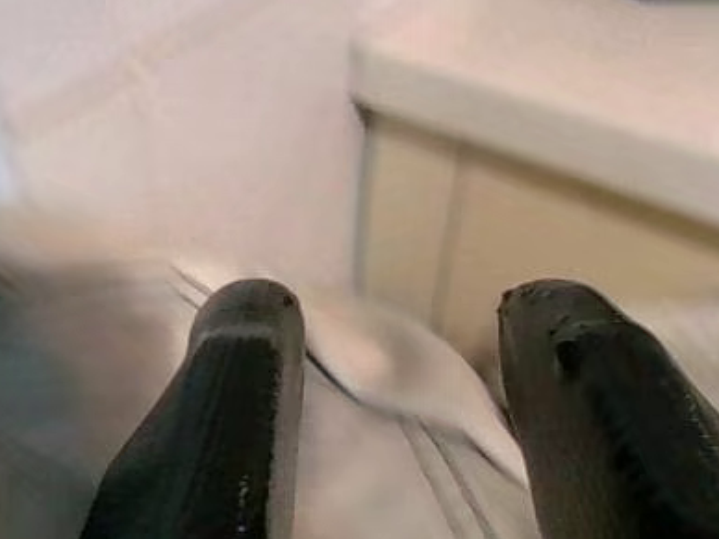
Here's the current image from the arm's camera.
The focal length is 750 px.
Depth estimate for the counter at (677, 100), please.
Somewhere near 14.2 inches.
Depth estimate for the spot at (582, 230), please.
Somewhere near 14.9 inches.
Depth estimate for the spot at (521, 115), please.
Somewhere near 14.2 inches.
